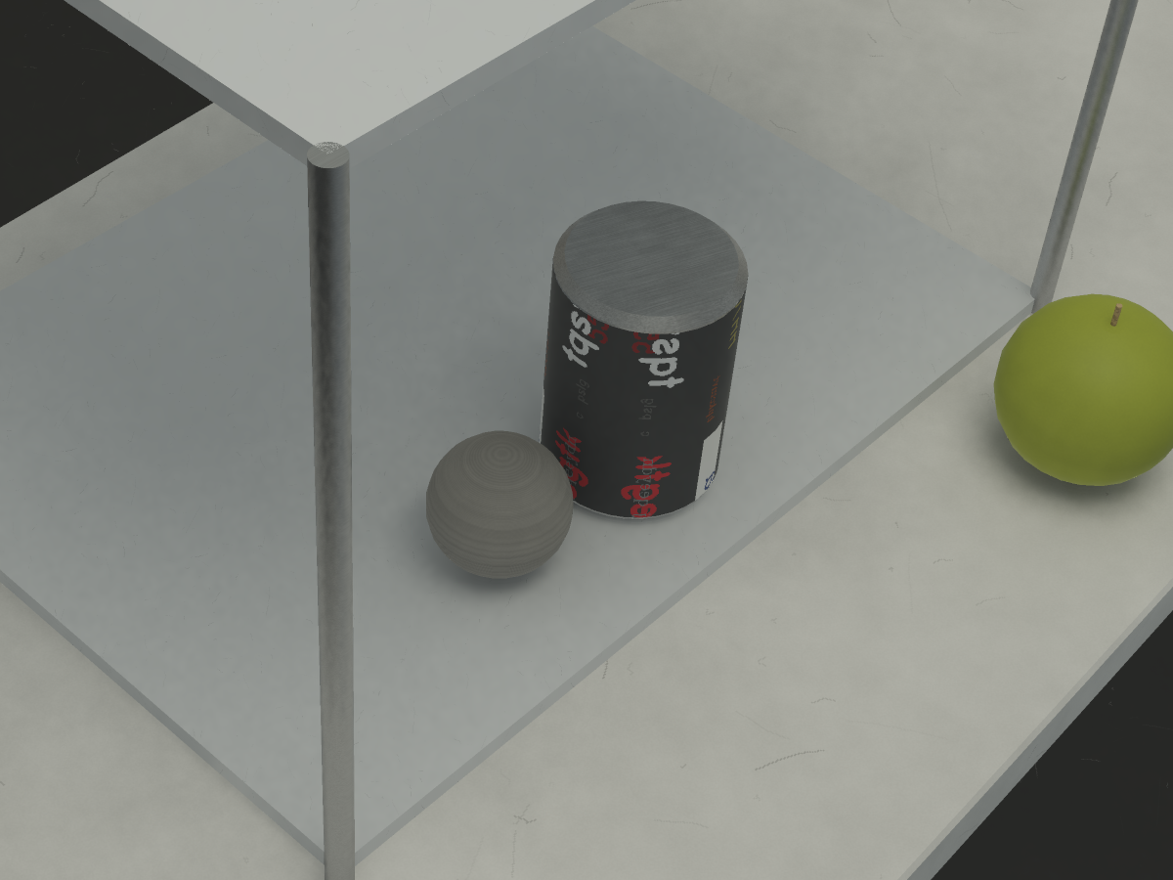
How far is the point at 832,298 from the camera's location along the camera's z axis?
1018 mm

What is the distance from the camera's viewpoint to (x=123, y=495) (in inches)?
35.72

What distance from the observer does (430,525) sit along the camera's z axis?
34.27 inches

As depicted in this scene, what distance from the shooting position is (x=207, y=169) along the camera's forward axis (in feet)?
3.49

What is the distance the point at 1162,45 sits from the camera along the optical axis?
3.894 ft

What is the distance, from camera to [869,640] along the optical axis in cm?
89.2

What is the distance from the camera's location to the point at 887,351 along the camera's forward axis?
99.6 centimetres

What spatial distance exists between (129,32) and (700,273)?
0.994 ft

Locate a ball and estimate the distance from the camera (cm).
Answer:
[499, 505], 85.0 cm

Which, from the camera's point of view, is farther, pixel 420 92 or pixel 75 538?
pixel 75 538

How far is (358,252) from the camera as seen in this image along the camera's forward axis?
40.09 inches

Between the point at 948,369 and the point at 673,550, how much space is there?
0.546ft

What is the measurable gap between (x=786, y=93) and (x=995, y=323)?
190mm

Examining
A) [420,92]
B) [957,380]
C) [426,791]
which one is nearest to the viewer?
[420,92]

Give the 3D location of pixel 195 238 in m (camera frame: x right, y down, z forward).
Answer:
(-0.174, -0.090, 1.018)

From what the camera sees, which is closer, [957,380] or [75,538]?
[75,538]

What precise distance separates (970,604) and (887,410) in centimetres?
10.3

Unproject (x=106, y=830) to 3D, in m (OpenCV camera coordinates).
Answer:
(-0.170, 0.138, 0.807)
